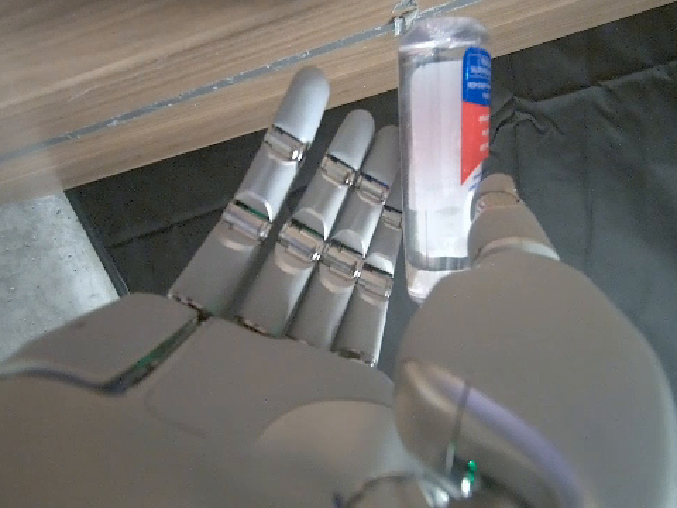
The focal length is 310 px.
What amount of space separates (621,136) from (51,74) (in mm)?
687

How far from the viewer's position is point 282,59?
0.251 metres

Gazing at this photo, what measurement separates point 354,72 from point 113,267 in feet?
1.936

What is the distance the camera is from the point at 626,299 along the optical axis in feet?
1.852

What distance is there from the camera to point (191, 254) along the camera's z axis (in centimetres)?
61.8

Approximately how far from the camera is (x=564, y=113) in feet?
1.619

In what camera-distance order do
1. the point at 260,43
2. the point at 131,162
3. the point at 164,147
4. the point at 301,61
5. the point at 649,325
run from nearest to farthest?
the point at 260,43 < the point at 301,61 < the point at 164,147 < the point at 131,162 < the point at 649,325

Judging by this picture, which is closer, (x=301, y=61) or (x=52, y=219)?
(x=301, y=61)

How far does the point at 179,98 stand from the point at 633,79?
24.60 inches

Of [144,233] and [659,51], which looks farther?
[144,233]

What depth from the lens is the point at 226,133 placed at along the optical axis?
46.3cm

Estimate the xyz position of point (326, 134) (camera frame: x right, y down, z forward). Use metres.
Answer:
(-0.020, -0.184, 0.533)

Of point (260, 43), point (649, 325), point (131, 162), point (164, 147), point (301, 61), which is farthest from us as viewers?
point (649, 325)

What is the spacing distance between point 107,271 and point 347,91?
57.7 centimetres

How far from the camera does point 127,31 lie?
160 millimetres

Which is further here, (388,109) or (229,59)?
(388,109)

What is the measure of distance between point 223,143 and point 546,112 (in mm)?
529

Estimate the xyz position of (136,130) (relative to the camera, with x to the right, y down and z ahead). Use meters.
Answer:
(-0.206, -0.115, 0.325)

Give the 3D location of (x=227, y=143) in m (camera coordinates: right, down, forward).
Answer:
(-0.192, -0.177, 0.552)

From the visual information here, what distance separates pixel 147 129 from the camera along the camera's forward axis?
33.2cm

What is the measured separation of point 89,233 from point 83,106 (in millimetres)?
492

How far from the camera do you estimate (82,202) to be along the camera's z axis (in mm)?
599

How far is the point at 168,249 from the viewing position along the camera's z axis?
0.617m
